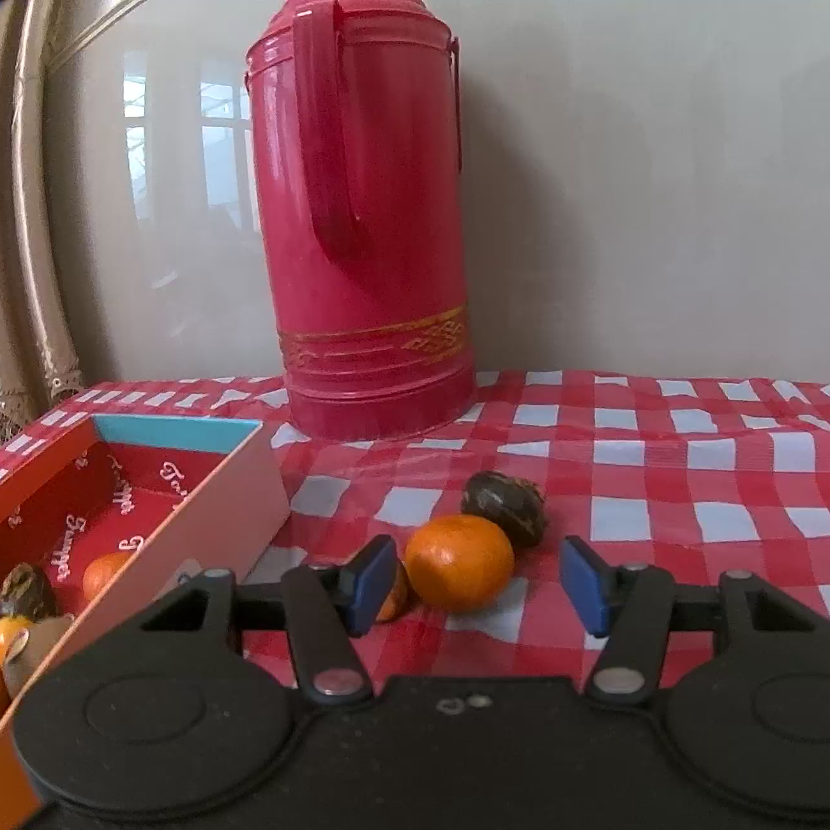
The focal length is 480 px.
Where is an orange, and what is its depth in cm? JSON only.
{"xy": [459, 560], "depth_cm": 17.1}
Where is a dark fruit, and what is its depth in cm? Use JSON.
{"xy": [512, 502], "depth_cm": 19.9}
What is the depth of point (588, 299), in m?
0.399
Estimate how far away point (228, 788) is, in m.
0.034
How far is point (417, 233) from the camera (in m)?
0.276
